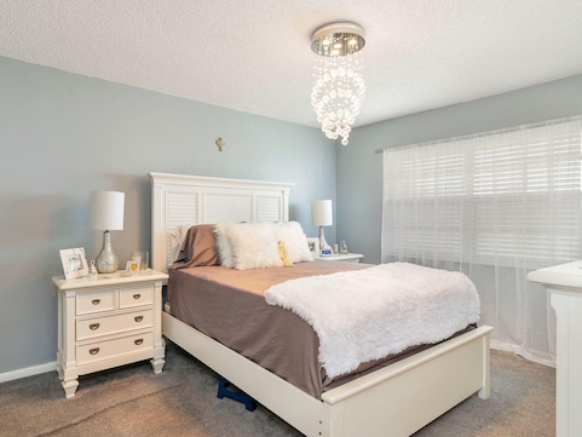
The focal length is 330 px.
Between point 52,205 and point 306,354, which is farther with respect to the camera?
point 52,205

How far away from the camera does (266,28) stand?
84.3 inches

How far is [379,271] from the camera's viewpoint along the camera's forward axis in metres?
2.34

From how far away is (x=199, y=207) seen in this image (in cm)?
331

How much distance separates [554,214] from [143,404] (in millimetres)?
3583

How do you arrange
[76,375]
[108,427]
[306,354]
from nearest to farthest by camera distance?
[306,354] < [108,427] < [76,375]

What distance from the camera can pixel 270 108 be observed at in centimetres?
373

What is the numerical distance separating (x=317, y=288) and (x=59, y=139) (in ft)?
7.96

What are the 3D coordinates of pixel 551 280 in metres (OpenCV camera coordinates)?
(0.65, 0.15, 0.88)

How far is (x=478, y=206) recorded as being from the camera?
347 centimetres

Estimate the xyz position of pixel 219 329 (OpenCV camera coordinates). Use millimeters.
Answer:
(-478, 736, 2172)

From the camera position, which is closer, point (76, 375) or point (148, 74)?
point (76, 375)

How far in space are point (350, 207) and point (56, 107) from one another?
3.49m

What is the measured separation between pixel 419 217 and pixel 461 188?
53 centimetres

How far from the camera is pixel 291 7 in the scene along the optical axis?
194 centimetres

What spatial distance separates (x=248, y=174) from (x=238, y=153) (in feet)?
0.89

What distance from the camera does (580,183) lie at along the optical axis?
116 inches

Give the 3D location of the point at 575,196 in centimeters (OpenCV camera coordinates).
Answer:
(236, -18, 295)

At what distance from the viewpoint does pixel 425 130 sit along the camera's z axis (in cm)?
390

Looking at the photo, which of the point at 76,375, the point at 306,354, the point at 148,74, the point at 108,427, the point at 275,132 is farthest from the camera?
the point at 275,132

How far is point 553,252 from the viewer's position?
304 cm

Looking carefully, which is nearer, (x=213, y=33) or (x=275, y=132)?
(x=213, y=33)

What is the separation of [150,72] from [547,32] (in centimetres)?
288
